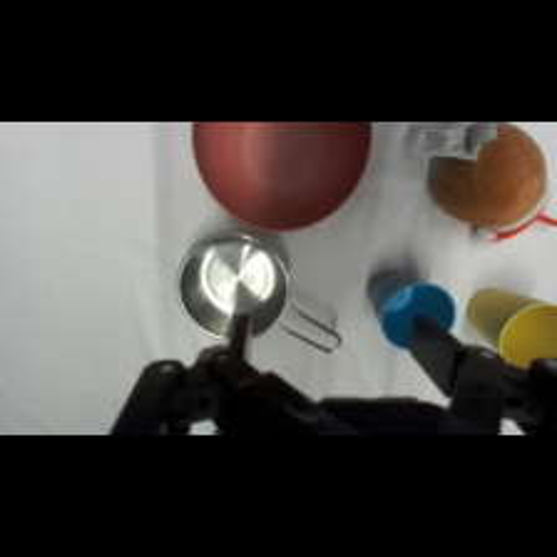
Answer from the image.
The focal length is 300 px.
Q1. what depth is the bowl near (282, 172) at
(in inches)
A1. about 14.0 inches

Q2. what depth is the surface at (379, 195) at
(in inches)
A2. about 14.5 inches

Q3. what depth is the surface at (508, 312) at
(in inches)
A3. about 13.1 inches

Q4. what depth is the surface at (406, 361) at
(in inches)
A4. about 17.1 inches

